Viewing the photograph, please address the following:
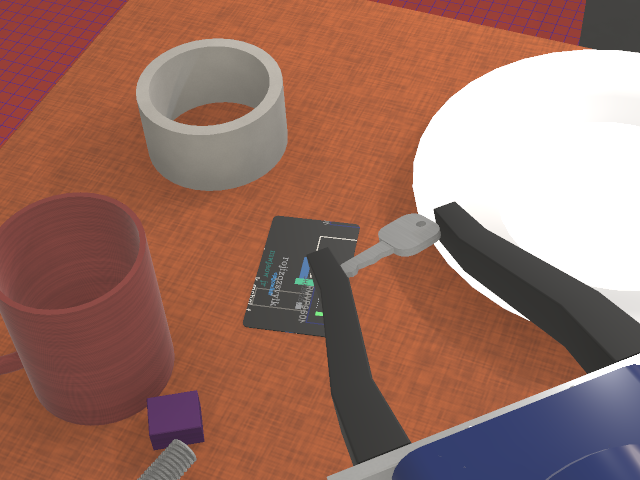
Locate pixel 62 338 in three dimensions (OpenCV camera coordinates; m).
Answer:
(-0.123, 0.047, 0.522)

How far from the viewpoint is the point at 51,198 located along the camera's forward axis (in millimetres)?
558

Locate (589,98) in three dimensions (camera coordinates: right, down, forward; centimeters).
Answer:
(17.7, -9.3, 71.8)

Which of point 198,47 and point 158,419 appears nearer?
point 158,419

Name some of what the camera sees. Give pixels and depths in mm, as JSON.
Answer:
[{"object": "block", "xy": [175, 419], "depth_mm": 562}]

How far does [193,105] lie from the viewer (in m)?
0.742

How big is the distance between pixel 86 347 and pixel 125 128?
0.790 feet

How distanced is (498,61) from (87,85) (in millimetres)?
287

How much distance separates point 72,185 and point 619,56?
368mm

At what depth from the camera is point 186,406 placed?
567 mm

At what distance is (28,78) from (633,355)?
206.1 centimetres

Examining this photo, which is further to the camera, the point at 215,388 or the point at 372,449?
the point at 215,388

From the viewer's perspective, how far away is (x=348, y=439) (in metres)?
0.328

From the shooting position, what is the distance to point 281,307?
2.053 feet

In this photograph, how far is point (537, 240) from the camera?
2.119 feet

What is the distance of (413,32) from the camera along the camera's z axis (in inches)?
30.99

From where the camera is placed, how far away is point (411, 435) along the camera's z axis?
1.861 feet

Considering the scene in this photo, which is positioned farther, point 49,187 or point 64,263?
point 49,187
